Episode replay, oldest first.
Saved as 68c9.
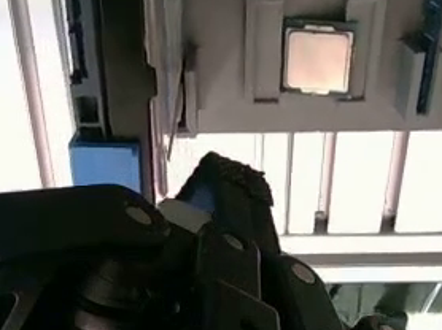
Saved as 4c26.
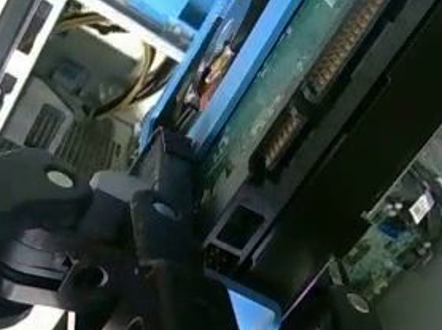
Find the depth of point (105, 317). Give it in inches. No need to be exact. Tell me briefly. In camera coordinates, point (105, 317) has a depth of 4 inches.
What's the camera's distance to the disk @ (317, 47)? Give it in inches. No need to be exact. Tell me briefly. The depth of the disk @ (317, 47) is 5 inches.
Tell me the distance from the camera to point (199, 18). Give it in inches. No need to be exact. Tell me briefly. Measured from the camera, point (199, 18) is 11 inches away.
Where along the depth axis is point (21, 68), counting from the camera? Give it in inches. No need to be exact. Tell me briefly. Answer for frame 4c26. The camera's distance to point (21, 68) comes out to 11 inches.
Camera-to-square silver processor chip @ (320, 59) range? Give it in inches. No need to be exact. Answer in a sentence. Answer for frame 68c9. From where the picture was taken, the square silver processor chip @ (320, 59) is about 13 inches away.
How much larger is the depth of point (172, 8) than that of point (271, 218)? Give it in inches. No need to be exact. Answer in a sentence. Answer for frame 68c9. Along the optical axis, point (172, 8) lies beyond point (271, 218) by 4 inches.
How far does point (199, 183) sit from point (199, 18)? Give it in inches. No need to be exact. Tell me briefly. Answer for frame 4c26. The distance from point (199, 18) to point (199, 183) is 6 inches.
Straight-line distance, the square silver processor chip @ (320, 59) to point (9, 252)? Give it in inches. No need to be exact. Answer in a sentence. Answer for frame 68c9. The 3D distance between the square silver processor chip @ (320, 59) and point (9, 252) comes to 10 inches.
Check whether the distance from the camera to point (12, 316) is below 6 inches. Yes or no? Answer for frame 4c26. Yes
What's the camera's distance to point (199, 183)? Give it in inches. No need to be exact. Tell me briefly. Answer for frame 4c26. The range from the camera to point (199, 183) is 5 inches.
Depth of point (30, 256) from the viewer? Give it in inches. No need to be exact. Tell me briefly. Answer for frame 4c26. The camera sees point (30, 256) at a depth of 4 inches.
